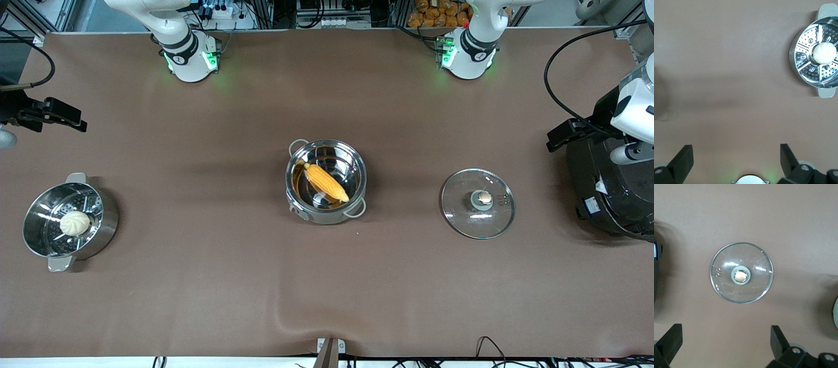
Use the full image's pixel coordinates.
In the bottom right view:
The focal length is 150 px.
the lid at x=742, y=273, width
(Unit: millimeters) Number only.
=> 240
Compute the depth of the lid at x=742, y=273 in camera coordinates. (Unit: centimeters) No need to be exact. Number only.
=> 53
